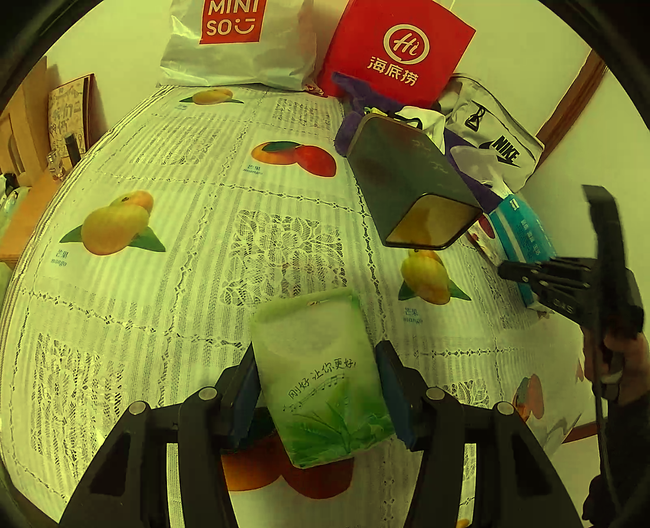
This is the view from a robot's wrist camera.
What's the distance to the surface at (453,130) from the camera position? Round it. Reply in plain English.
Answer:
The z-distance from the camera to the surface at (453,130) is 16 inches.
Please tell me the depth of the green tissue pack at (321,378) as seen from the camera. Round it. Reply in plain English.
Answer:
From the lens, the green tissue pack at (321,378) is about 4 inches away.
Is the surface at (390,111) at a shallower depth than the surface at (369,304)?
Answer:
No.
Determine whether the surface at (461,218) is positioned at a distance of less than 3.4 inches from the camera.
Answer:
No.
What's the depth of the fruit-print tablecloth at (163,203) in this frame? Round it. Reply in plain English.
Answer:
Looking through the camera, the fruit-print tablecloth at (163,203) is about 6 inches away.
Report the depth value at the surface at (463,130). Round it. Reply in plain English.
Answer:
The depth at the surface at (463,130) is 15 inches.
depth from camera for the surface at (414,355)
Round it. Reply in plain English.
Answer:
The surface at (414,355) lies at roughly 6 inches from the camera.
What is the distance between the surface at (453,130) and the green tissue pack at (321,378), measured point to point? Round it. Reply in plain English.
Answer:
A string stretched from the surface at (453,130) to the green tissue pack at (321,378) would measure 21 inches.
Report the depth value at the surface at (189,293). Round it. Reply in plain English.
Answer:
The estimated depth of the surface at (189,293) from the camera is 5 inches.
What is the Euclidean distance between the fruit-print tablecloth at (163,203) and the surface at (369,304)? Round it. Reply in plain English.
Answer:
A string stretched from the fruit-print tablecloth at (163,203) to the surface at (369,304) would measure 6 inches.
